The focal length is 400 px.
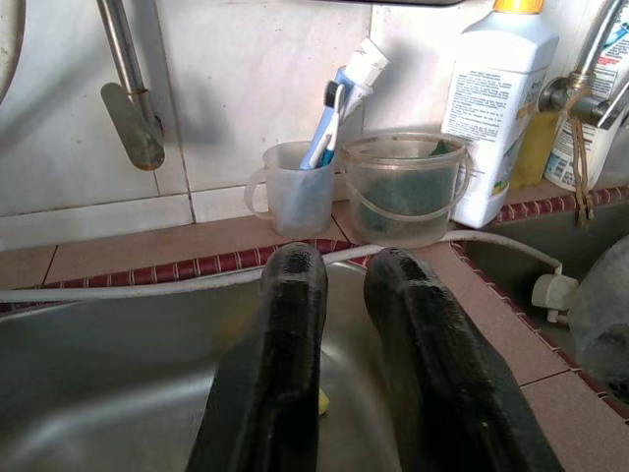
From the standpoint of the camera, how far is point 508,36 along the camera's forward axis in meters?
0.339

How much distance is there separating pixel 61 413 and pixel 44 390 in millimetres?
32

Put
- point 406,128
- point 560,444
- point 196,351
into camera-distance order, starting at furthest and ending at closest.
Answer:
point 406,128 > point 196,351 > point 560,444

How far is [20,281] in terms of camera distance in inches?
13.67

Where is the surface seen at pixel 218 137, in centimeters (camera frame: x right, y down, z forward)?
(-9.8, -9.7, 38.9)

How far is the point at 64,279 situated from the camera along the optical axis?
1.153 feet

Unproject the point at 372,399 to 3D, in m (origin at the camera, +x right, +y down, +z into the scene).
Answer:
(0.058, 0.173, 0.414)

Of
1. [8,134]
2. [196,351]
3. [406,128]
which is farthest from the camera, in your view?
[406,128]

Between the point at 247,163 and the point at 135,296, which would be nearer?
the point at 135,296

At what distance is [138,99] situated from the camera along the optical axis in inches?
12.45

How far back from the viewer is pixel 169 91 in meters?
0.352

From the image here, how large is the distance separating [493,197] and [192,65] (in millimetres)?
323

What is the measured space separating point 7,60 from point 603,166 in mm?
631

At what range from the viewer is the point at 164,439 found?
0.393 metres

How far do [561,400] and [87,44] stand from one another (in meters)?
0.441

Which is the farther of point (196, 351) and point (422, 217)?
point (196, 351)

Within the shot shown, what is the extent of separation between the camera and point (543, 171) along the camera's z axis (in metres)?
0.518

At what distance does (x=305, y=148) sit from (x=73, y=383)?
0.322 metres

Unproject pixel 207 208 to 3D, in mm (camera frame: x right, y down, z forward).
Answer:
(-119, -28, 425)

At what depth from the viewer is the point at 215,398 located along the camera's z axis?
60 millimetres

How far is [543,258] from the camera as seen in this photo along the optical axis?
0.500 metres

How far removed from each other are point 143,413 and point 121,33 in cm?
35.5

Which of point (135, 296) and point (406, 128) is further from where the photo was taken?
point (406, 128)
